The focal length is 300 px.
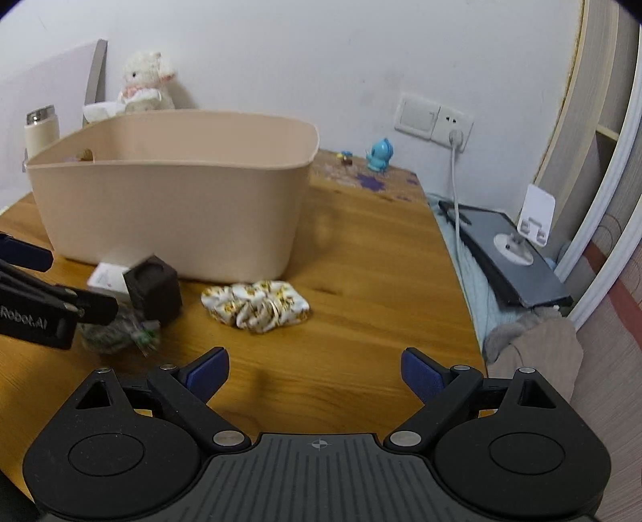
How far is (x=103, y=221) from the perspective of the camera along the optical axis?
0.198 m

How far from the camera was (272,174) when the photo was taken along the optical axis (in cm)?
18.6

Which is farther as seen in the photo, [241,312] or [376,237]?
[376,237]

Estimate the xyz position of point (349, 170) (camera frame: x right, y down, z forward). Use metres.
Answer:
(0.056, -0.212, 0.546)

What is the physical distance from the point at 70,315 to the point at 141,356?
0.092 metres

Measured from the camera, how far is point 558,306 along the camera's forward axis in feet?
1.424

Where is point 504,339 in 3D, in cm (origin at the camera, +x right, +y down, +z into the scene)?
(27.3, 8.6, 37.7)

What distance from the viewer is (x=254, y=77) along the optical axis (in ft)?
1.751

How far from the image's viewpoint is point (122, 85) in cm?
44.9

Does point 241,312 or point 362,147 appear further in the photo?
point 362,147

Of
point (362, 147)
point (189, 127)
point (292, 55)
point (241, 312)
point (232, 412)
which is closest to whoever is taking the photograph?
point (232, 412)

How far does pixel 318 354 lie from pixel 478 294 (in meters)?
0.347

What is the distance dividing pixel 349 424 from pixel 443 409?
130 mm

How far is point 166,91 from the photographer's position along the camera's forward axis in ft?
1.684

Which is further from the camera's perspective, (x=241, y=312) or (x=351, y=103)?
(x=351, y=103)

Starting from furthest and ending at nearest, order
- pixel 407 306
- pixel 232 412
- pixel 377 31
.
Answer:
1. pixel 377 31
2. pixel 407 306
3. pixel 232 412

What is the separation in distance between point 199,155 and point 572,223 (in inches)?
34.91

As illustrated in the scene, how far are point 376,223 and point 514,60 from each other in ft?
1.770

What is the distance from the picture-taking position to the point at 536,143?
528 millimetres

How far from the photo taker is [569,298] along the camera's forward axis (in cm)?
44.1

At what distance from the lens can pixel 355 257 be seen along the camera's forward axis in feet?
1.074

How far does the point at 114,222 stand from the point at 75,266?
3.95 inches

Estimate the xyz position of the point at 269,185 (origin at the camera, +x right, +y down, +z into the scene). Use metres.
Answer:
(-0.034, -0.064, 0.191)
